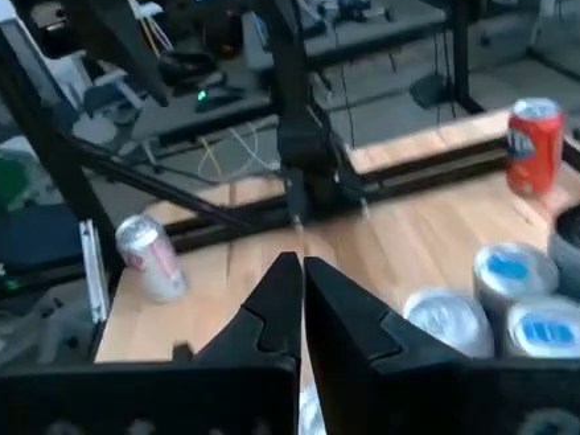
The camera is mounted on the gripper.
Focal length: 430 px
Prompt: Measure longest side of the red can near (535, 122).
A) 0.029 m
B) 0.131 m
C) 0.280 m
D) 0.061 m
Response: B

